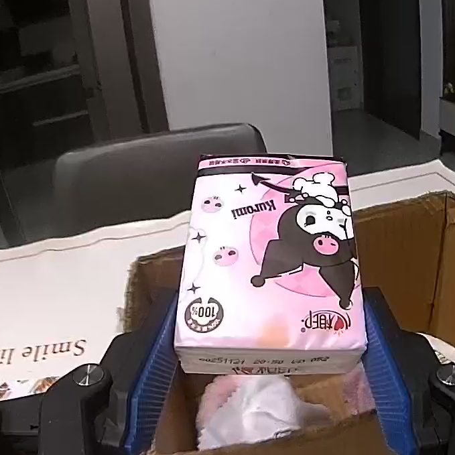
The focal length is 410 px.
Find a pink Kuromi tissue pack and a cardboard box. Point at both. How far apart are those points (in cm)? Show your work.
Pink Kuromi tissue pack: pixel (271, 294), depth ≈ 10.7 cm
Cardboard box: pixel (449, 276), depth ≈ 30.2 cm
Gap in the image plane ≈ 14.9 cm
Depth gap = 30.2 - 10.7 = 19.5 cm
Total distance = √(gap in the image plane² + depth gap²) = √(14.9² + 19.5²) = 24.5 cm
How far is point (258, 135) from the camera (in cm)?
66.6
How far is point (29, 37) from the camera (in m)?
2.930
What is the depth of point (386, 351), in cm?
8.5
